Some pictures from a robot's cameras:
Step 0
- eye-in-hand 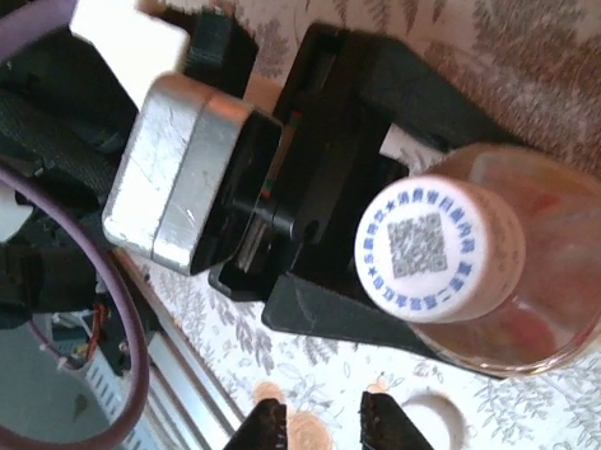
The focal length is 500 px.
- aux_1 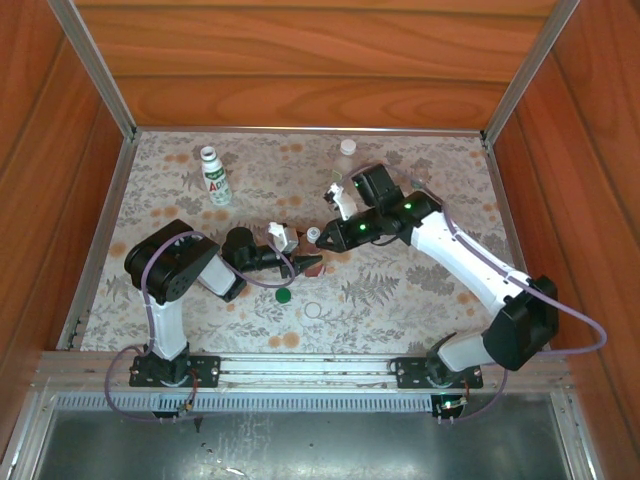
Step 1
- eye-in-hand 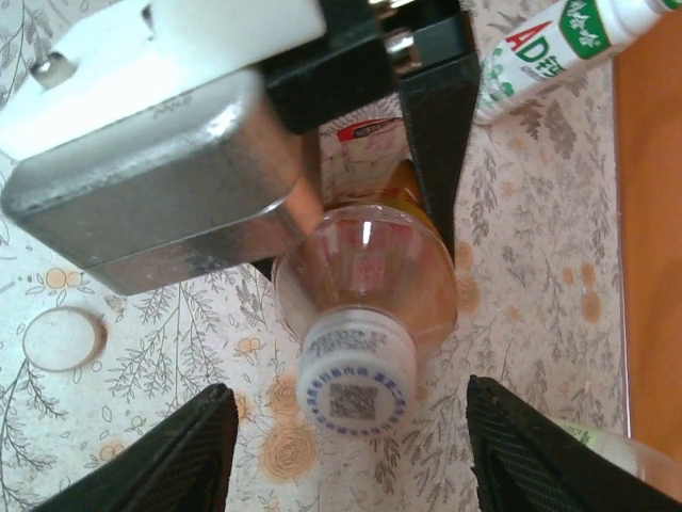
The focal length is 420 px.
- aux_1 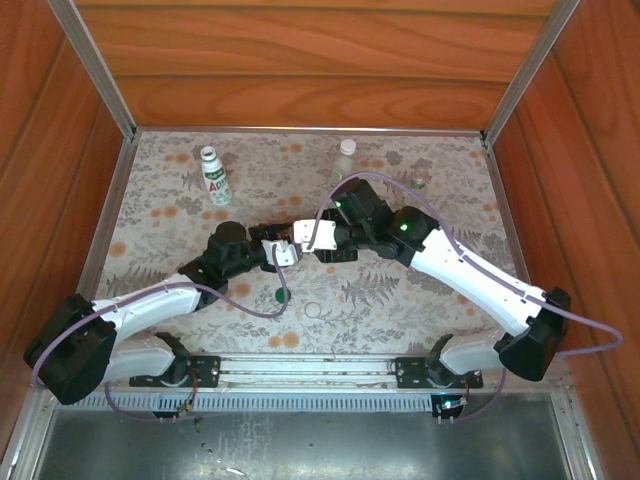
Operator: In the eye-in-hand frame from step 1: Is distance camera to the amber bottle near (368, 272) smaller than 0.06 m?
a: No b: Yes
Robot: a
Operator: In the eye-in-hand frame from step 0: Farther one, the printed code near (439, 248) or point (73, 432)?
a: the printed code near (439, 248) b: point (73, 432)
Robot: b
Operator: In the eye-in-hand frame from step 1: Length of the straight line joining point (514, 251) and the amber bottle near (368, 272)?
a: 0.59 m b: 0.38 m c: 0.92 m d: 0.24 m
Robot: b
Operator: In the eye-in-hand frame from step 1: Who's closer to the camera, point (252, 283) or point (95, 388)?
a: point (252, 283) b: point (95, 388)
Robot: b
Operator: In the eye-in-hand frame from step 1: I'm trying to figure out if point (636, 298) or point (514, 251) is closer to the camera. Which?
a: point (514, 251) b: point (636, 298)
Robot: a
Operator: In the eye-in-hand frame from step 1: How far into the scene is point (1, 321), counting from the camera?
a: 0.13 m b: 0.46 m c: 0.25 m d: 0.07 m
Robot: c
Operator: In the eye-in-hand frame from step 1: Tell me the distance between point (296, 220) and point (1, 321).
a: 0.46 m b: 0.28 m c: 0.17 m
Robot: b
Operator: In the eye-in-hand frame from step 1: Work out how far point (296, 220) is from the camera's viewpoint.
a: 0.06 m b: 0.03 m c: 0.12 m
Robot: a
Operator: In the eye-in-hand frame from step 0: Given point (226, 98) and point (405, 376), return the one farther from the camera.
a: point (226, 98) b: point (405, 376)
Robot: b
